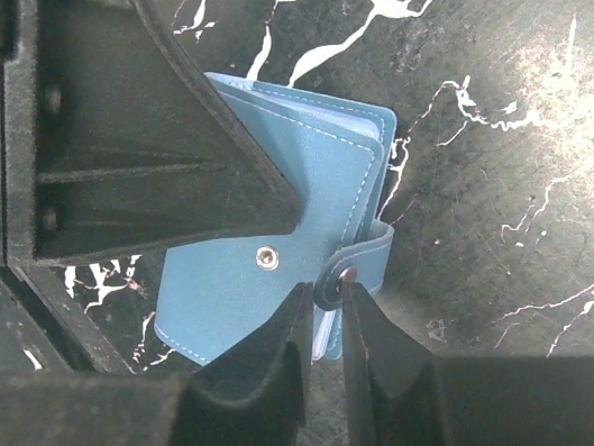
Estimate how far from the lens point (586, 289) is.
About 16.6 cm from the camera.

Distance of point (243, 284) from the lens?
About 17.9 cm from the camera.

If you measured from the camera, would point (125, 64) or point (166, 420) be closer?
Point (166, 420) is closer to the camera.

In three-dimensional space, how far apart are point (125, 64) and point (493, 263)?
Looks like 13.8 cm.

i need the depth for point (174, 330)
19.8 cm.

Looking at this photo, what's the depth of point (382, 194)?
Somewhere near 18.5 cm.

